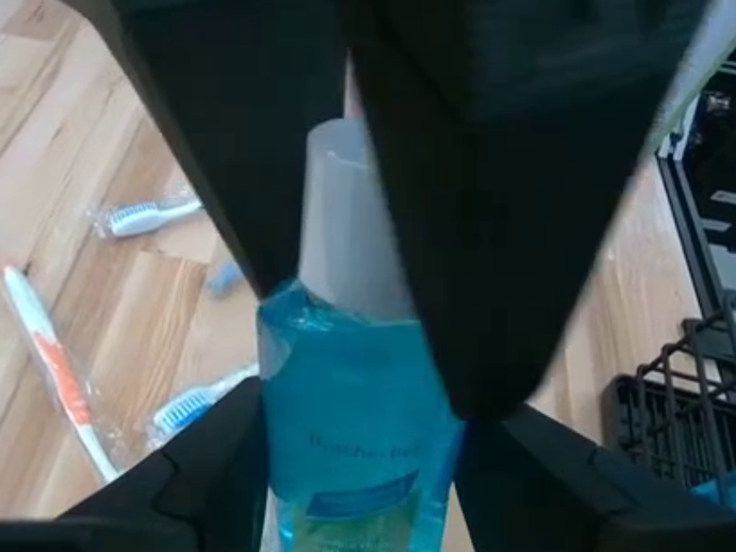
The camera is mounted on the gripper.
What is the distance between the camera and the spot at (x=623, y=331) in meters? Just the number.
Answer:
0.379
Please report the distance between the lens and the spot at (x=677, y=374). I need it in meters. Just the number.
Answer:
0.330
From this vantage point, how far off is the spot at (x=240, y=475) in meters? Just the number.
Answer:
0.072
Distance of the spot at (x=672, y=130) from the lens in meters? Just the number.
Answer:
0.495
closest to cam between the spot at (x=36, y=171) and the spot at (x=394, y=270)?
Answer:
spot at (x=394, y=270)
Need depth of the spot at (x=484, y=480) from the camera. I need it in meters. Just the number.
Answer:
0.086
